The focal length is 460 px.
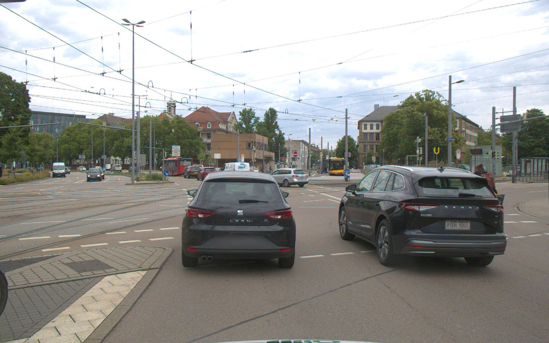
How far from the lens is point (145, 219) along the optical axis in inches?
550

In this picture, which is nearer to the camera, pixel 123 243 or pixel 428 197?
pixel 428 197

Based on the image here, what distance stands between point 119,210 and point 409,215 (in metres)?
12.7

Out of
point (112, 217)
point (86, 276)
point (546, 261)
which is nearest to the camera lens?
point (86, 276)

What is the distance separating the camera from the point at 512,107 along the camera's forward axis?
45954 mm

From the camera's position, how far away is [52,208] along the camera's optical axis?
58.2 feet

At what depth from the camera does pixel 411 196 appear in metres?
6.99

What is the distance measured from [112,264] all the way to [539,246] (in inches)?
338

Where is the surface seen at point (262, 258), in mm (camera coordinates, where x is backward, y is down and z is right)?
(-6285, 1168, -225)

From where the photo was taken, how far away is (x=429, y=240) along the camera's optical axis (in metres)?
6.51

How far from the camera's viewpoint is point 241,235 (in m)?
6.22

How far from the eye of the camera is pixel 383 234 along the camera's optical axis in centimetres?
782

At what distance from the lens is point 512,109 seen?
151 ft

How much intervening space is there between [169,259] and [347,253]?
3.25m

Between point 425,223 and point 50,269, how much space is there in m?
5.48

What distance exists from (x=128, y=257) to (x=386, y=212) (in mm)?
4292

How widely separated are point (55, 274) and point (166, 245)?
272 cm

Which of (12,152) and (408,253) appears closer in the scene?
(408,253)

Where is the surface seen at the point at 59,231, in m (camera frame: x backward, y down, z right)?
(-11.40, 1.47, -5.42)

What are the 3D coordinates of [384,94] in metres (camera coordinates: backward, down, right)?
(-26.66, -4.10, 6.10)

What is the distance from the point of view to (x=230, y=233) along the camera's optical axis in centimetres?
617

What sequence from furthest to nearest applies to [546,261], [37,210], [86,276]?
[37,210]
[546,261]
[86,276]

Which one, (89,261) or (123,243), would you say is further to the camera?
(123,243)
